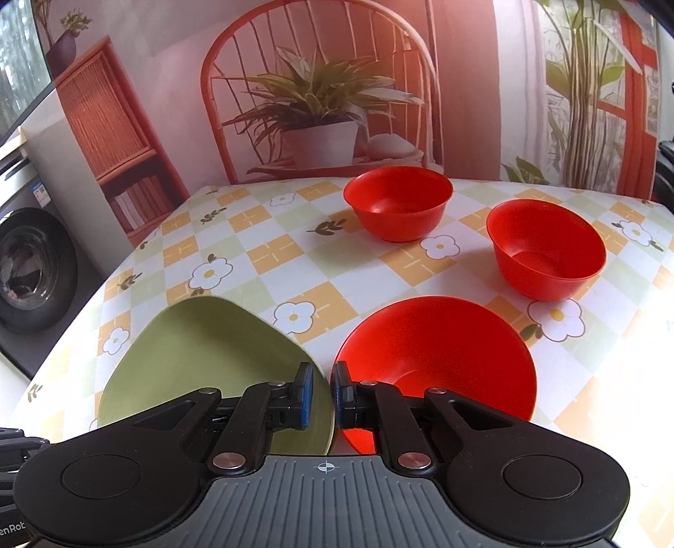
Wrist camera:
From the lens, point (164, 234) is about 480 millimeters away.
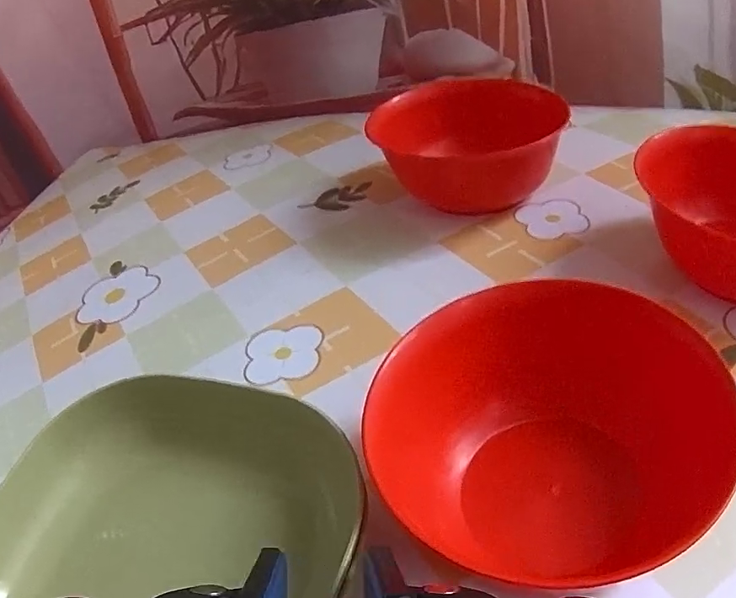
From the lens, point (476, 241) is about 339 millimeters away.
